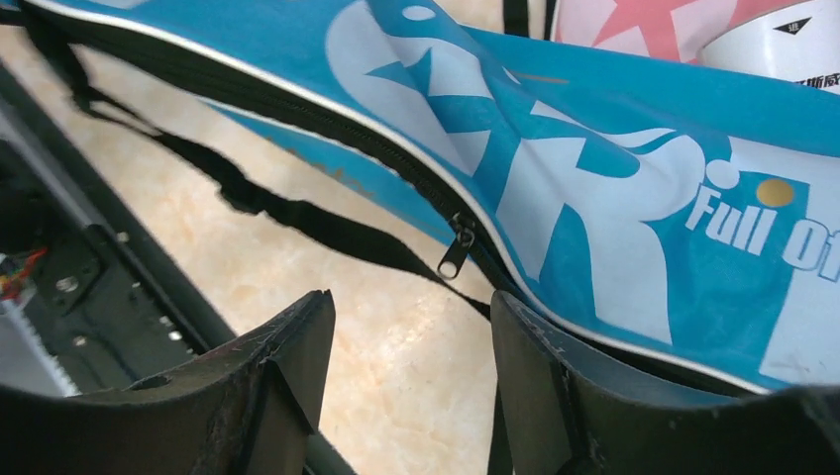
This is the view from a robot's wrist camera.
Q1. Turned upside down by a half turn, would the image show the blue cover at [643, 170] in its right half?
A1. no

Q2. If I add a logo on one half, which half keeps it off the part of the blue cover at [643, 170], left or right?
A2. left

Q3. Gust hitting the pink cover at [660, 29] on its centre-facing side: would it move left or right in the photo?
A3. right

